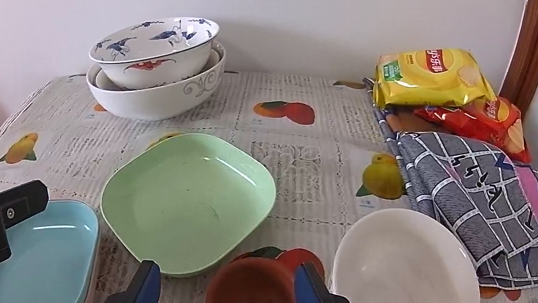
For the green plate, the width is 5.8 inches.
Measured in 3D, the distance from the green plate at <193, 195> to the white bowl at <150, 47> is 11.2 inches.
